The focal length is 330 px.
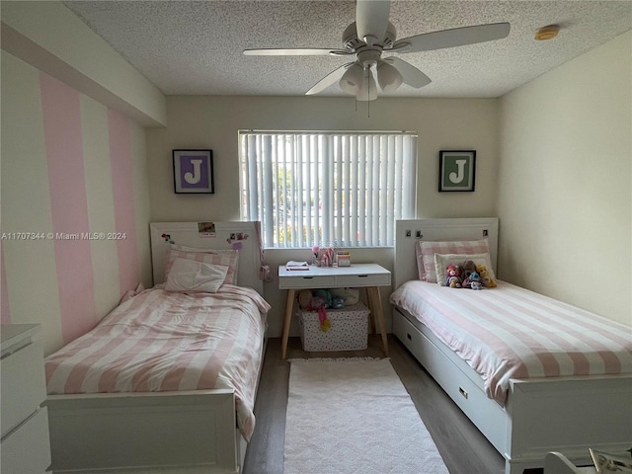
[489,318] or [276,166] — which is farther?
[276,166]

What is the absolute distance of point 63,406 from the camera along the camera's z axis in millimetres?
1415

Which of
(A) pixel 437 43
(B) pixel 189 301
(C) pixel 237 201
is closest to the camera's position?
(A) pixel 437 43

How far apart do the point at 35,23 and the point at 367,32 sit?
4.66 feet

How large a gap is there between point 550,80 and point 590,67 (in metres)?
0.36

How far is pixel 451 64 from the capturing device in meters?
2.43

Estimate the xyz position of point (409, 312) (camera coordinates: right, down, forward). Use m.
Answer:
(0.82, 0.66, 2.91)

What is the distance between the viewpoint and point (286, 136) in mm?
3215

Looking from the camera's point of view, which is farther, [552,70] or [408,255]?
[408,255]

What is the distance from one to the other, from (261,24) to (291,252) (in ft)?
6.43

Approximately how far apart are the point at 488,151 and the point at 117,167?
3.38 m

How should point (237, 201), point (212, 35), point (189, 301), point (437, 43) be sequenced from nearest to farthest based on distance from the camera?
point (437, 43), point (212, 35), point (189, 301), point (237, 201)

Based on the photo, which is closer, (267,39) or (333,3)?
(333,3)

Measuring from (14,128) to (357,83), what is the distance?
5.43ft

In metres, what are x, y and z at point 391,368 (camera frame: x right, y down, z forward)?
(0.61, 1.07, 2.68)

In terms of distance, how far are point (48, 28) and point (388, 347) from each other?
10.4 ft

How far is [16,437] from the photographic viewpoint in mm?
1002

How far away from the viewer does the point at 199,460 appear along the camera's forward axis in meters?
1.46

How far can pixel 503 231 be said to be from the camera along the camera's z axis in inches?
130

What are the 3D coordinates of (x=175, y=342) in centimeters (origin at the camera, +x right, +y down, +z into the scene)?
(-77, 57, 181)

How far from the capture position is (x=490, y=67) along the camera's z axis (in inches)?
98.7

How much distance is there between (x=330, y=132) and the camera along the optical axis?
3193mm

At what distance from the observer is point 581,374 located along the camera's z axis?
1568mm
